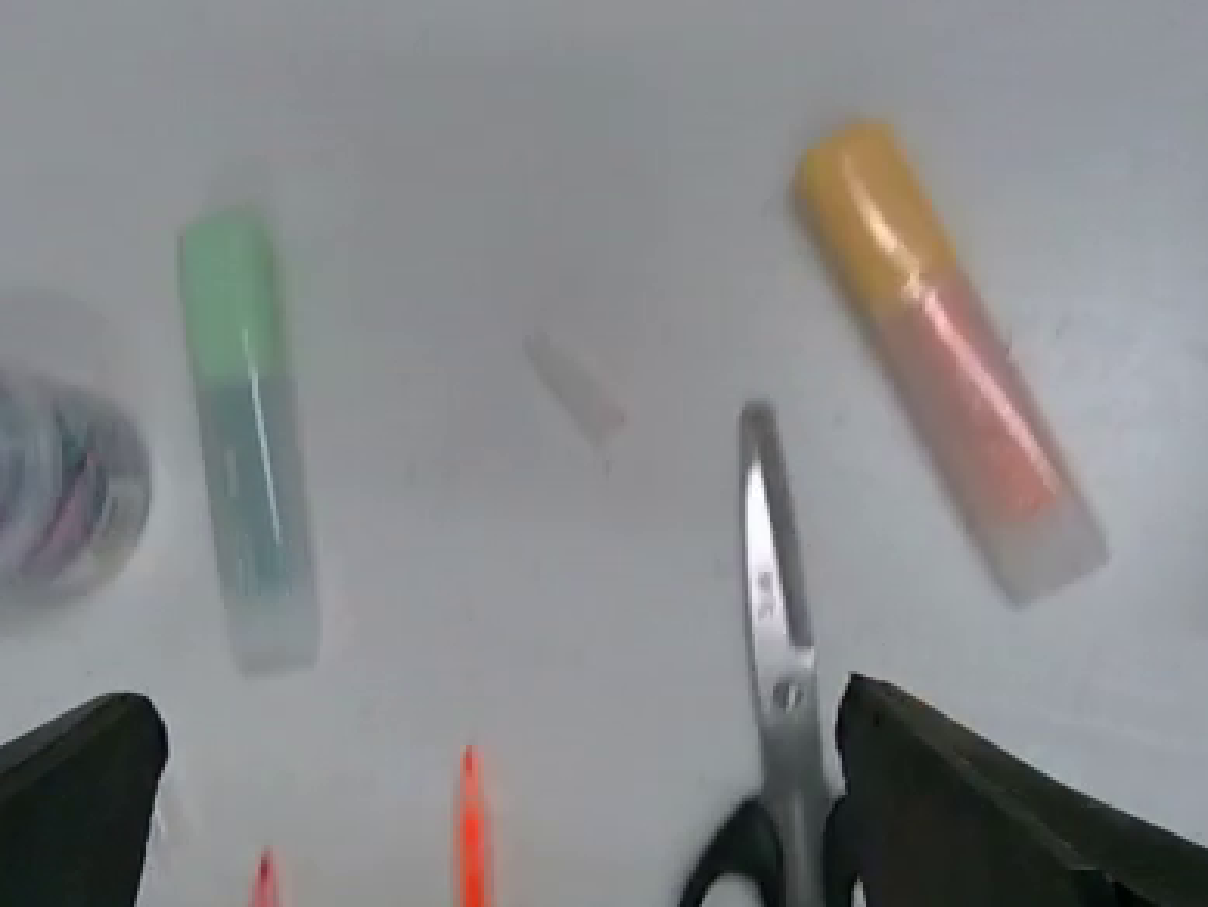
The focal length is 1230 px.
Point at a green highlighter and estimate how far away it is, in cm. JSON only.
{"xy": [234, 321], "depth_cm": 31.7}
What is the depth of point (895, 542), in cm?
29.6
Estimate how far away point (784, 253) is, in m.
0.305
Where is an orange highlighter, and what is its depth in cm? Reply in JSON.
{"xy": [861, 197], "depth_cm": 28.6}
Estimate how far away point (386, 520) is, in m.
0.321
